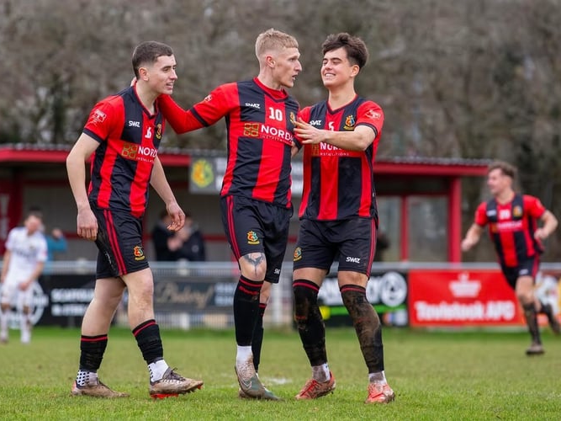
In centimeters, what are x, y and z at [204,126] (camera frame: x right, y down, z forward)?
(-53, -58, 1472)

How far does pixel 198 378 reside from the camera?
18.9 metres

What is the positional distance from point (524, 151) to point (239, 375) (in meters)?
53.0

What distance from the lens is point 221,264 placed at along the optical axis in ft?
121

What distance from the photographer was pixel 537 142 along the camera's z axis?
65033mm

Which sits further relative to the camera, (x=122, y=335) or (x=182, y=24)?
(x=182, y=24)

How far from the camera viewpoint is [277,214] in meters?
14.4

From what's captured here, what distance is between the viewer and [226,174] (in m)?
14.3

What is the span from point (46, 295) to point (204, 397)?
73.8 ft

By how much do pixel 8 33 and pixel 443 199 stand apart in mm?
12487

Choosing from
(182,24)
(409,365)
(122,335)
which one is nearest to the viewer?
(409,365)

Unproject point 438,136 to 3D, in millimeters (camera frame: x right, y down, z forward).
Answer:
(4795, -2232, 64333)

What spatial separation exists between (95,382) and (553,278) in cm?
2444

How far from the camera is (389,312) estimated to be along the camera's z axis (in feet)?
123

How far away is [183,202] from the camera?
49179 mm

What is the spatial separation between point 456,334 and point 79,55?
19.6m

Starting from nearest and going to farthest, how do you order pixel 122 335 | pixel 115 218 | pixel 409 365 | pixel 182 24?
pixel 115 218
pixel 409 365
pixel 122 335
pixel 182 24

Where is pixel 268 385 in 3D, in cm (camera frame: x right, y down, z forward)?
(-10, 146, 1769)

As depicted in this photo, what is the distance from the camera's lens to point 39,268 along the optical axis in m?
32.3

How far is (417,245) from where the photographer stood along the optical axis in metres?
59.3

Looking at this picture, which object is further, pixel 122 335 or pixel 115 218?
pixel 122 335

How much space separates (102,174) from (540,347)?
46.1 feet
